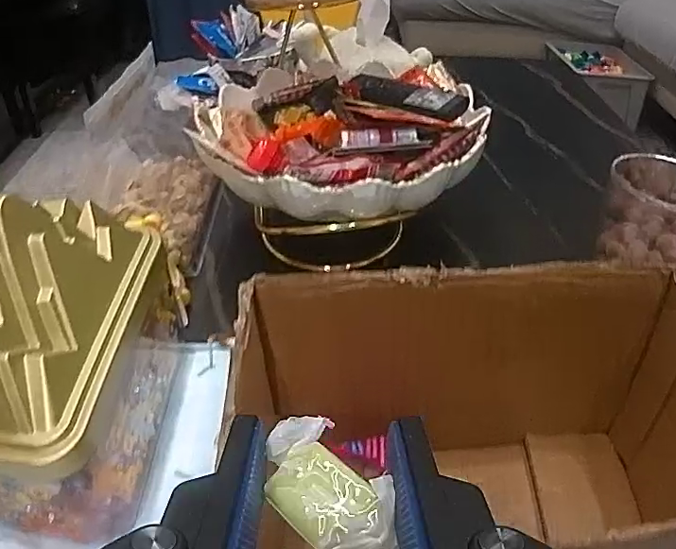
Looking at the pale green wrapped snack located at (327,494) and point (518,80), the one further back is point (518,80).
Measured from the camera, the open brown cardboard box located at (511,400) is 34 centimeters away.
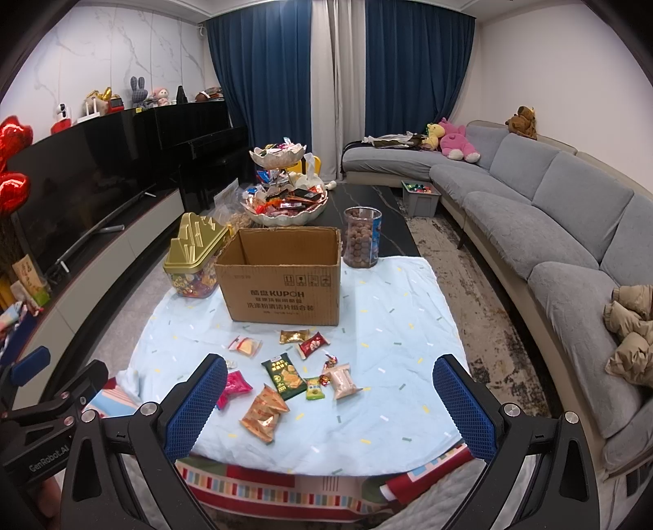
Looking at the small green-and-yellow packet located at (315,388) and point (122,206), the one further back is point (122,206).
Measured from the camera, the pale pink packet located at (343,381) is 38 centimeters away.
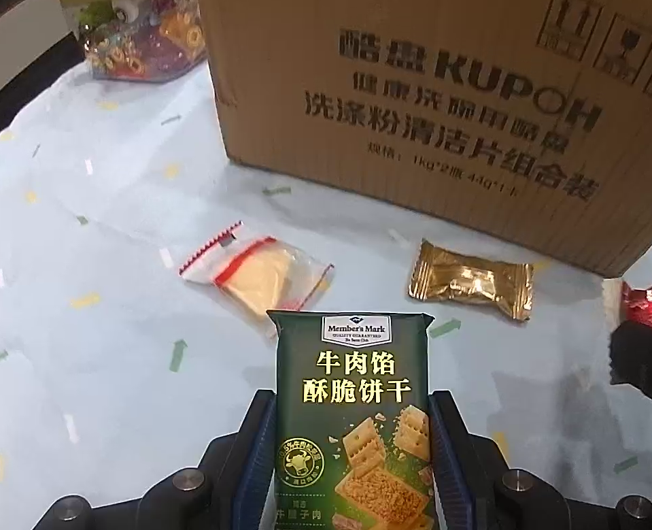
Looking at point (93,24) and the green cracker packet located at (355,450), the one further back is point (93,24).
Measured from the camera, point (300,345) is 12 centimeters away.
